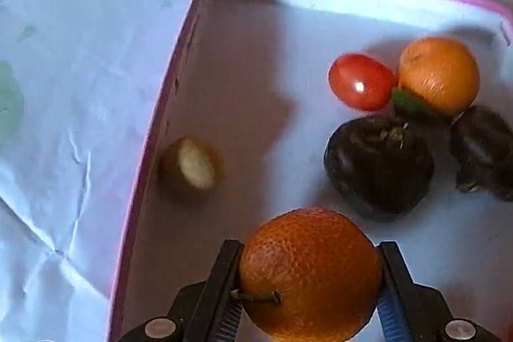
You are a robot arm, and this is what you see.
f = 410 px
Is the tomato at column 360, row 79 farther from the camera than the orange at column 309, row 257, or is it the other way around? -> The tomato.
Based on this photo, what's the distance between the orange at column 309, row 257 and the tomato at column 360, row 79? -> My estimate is 10.0 centimeters.
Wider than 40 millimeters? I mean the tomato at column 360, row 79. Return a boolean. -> False
